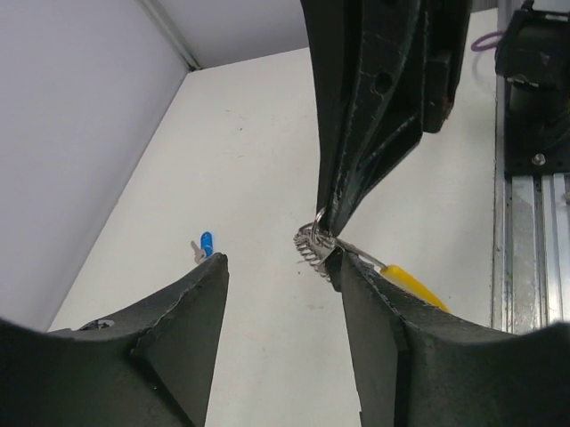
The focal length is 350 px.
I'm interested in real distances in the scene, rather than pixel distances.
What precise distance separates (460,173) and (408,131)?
1.007 feet

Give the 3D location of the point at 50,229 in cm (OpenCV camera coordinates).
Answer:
(-44.4, 2.4, 65.3)

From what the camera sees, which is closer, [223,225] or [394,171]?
[394,171]

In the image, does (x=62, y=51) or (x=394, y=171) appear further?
(x=62, y=51)

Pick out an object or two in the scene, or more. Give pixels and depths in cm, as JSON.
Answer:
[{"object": "blue key", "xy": [206, 243], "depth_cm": 57.3}, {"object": "coil", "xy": [312, 244], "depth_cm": 20.1}]

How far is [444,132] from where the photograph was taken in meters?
0.498

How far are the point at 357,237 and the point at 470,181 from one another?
0.160 metres

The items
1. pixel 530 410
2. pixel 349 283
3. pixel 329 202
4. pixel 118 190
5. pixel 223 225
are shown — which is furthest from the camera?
pixel 118 190

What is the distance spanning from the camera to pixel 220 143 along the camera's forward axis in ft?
2.300

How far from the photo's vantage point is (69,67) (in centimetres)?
67.5

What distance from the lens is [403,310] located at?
8.5cm

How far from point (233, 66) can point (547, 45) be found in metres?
0.647

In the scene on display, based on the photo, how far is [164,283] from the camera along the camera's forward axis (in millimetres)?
575

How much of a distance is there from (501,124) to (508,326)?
27.0cm

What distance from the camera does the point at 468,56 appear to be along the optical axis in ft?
1.803

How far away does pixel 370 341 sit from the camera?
0.098 m

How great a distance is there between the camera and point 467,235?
1.361 feet

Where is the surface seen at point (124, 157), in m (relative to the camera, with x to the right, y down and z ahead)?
(-0.364, -0.135, 0.783)
